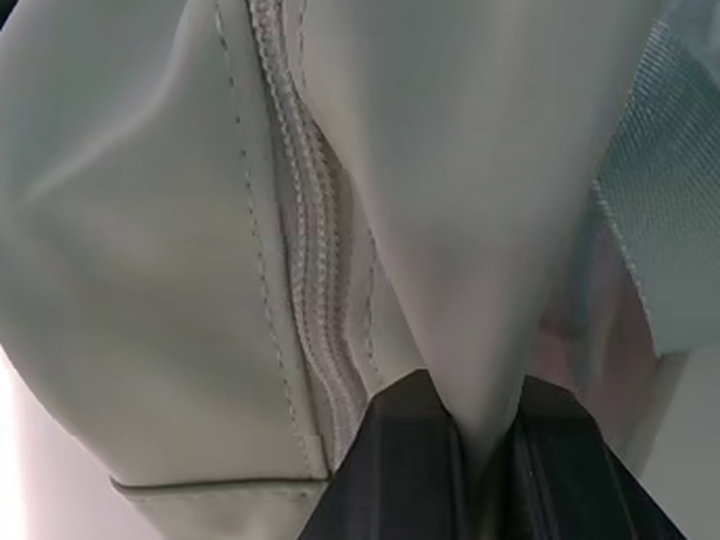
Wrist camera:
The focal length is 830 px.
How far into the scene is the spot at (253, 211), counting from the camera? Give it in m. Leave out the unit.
0.103
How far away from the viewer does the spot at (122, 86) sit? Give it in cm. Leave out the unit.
11.4
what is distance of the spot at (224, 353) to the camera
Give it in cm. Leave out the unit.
11.7
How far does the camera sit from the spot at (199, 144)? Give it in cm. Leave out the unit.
10.2
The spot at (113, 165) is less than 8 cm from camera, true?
no
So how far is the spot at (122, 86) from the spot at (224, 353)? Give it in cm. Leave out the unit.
3.9
